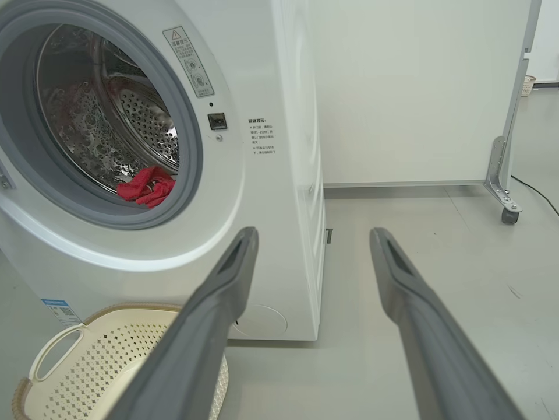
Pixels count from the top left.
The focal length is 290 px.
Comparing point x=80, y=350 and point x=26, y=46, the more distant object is point x=80, y=350.
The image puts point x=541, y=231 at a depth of 0.760 metres.
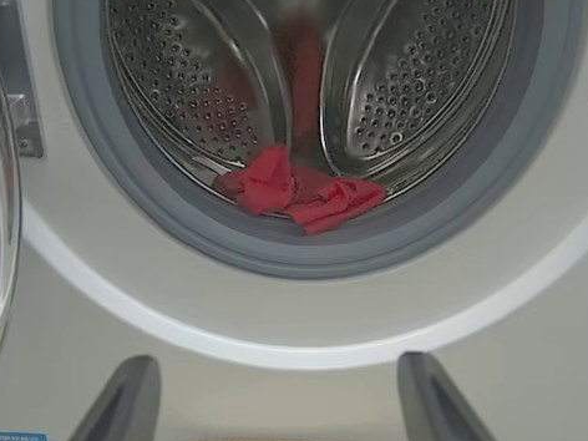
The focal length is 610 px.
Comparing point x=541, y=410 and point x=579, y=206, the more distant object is point x=541, y=410.
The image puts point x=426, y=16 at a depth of 0.616 metres.
